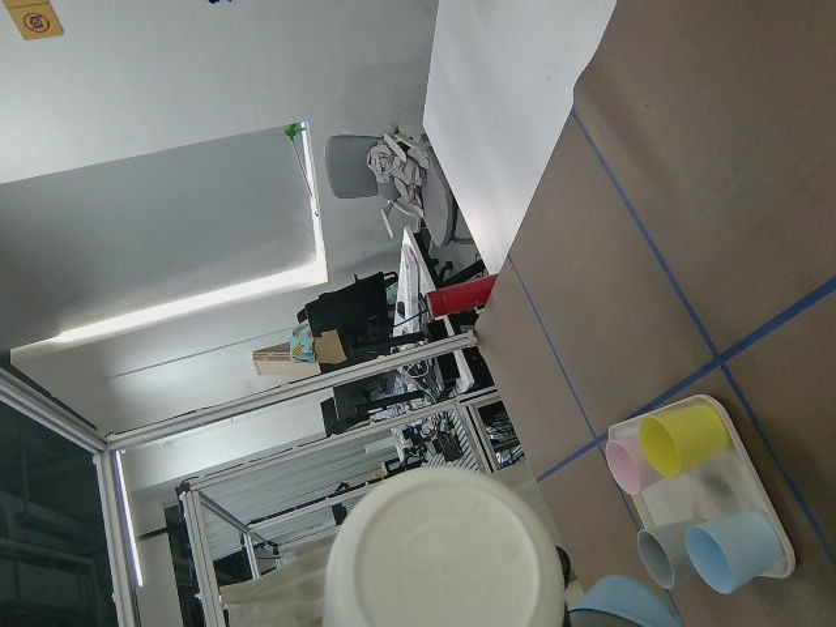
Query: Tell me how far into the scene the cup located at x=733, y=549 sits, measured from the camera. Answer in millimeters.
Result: I'd estimate 658 mm.
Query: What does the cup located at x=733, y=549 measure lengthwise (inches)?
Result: Around 3.9 in long.
